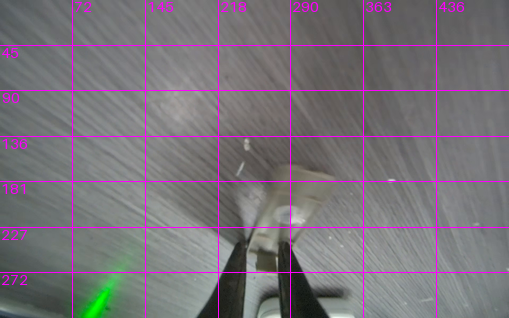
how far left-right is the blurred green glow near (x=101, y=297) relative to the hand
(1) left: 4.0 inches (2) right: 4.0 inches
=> (1)
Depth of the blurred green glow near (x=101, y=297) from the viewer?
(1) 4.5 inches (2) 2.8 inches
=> (1)
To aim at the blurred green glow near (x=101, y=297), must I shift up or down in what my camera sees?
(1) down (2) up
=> (1)
